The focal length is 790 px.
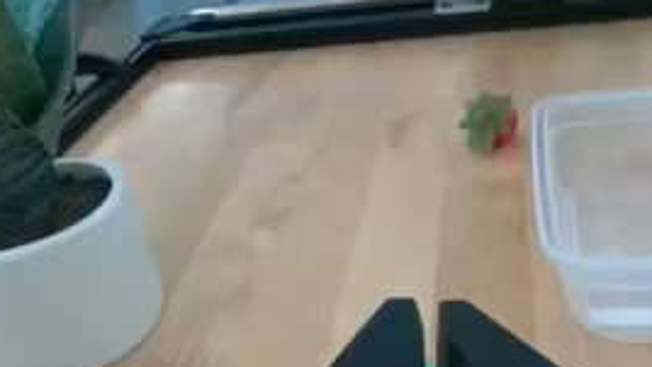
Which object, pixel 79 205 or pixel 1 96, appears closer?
pixel 1 96

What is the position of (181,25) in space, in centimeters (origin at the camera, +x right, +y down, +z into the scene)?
(-15.3, -16.7, 84.7)

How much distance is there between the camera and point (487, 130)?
517 mm

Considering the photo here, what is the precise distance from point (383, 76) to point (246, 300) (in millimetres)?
317

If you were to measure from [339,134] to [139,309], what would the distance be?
238 millimetres

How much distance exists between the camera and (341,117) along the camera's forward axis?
61.5 centimetres

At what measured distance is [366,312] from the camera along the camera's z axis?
39.1 centimetres

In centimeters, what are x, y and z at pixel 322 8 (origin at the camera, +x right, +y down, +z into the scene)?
(-0.3, -18.3, 83.2)

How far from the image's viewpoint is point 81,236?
0.361m

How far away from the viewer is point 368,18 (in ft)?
2.523

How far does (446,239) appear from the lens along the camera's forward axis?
0.437 m

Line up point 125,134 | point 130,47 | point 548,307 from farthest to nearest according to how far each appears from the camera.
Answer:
point 130,47 → point 125,134 → point 548,307

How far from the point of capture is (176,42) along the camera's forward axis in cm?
81.4

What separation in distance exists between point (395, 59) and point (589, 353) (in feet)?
1.389

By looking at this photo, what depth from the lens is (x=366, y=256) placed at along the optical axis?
0.437 m

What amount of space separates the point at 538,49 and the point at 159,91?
349mm

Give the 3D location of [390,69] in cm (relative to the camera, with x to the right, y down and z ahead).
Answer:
(5.7, -10.0, 69.1)

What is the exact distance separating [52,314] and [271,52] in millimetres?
471

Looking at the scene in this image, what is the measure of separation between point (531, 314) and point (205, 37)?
21.18 inches

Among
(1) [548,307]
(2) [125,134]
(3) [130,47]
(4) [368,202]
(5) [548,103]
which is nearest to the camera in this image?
(1) [548,307]

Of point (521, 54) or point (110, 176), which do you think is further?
point (521, 54)

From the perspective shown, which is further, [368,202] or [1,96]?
[368,202]

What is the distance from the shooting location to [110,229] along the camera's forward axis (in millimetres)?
375
